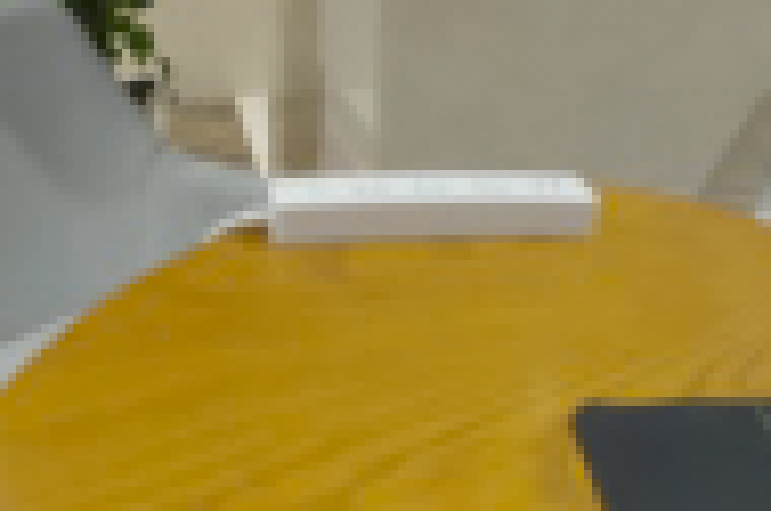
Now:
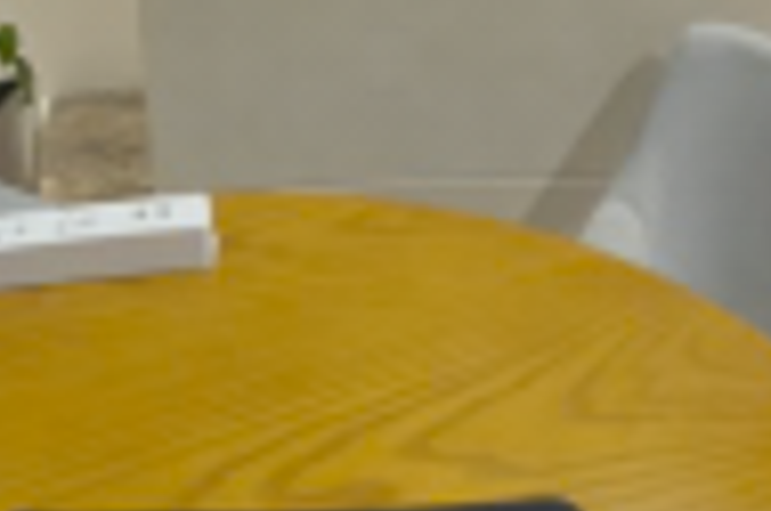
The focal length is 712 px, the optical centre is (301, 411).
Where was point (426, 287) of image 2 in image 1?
[740, 263]
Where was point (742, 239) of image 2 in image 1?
out of view
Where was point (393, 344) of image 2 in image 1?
[745, 299]
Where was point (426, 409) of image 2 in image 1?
out of view
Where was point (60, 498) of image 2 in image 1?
[601, 391]
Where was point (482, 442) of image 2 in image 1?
out of view
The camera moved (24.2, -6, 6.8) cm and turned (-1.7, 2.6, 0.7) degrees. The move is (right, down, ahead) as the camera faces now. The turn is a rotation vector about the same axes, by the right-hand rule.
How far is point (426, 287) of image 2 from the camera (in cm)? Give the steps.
In image 1: (740, 263)
Lens distortion: too large to triangulate
Estimated depth: about 40.6 cm
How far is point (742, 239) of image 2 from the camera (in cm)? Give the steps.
In image 1: out of view, so can't triangulate
Estimated depth: about 80.2 cm
